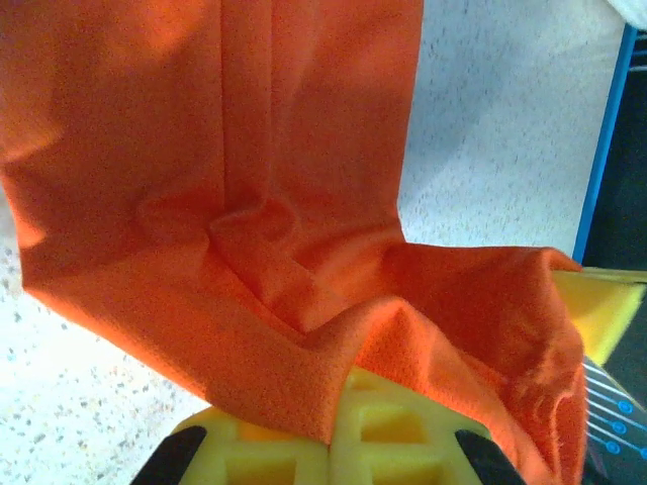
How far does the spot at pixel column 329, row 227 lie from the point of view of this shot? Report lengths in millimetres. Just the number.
228

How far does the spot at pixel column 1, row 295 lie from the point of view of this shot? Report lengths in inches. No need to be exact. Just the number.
6

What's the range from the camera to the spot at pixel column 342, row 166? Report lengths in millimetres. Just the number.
233

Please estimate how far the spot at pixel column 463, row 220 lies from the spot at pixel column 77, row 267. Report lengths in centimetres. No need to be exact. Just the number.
29

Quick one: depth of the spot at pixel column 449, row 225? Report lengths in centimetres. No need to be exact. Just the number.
33

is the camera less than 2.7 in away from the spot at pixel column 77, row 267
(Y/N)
N

